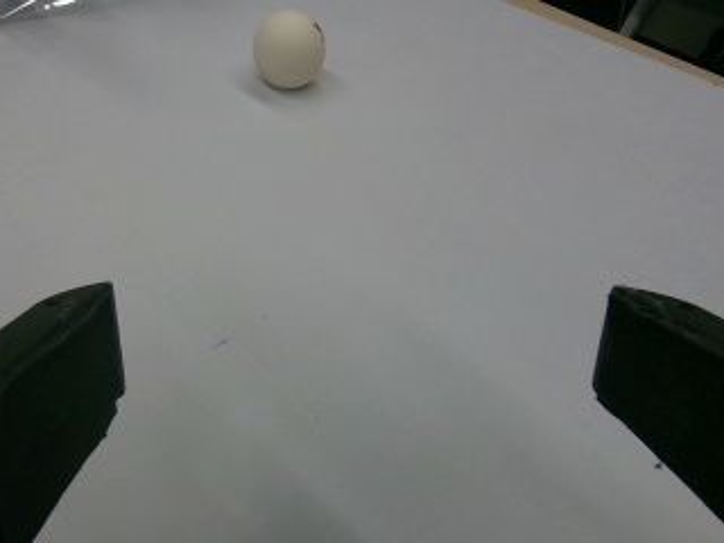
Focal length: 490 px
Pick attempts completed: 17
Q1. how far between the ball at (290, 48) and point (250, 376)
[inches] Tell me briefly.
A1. Close to 7.0 inches.

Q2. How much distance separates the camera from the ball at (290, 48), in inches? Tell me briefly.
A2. Approximately 10.0 inches.

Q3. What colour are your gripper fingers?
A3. My gripper fingers are a very dark colour, close to black.

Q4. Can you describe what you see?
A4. I see a small off-white ball resting on a pale, flat surface, with my two dark gripper fingers spread apart in the foreground.

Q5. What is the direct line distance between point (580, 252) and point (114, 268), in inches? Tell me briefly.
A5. Straight line: 7.9 inches.

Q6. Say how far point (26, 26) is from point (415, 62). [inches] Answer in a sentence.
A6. That's roughly 9.4 inches.

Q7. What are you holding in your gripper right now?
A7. I'm not holding anything; my gripper is open and empty.

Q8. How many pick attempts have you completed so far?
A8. 17 pick attempts.

